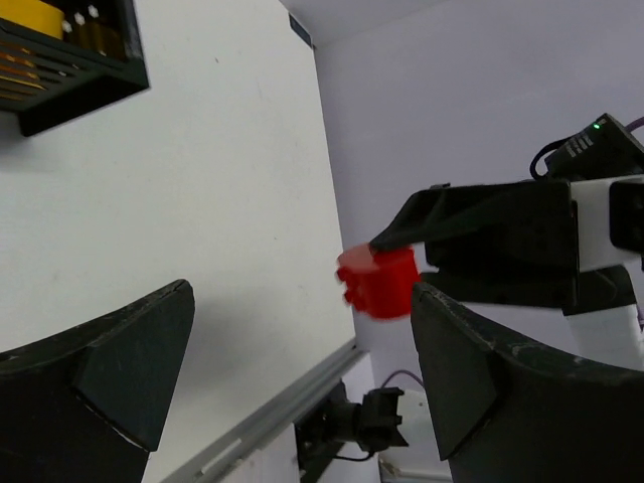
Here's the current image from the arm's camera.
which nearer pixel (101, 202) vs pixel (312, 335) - Pixel (101, 202).
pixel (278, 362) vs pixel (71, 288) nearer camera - Pixel (71, 288).
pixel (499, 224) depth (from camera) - 9 inches.
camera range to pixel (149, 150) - 16 inches.
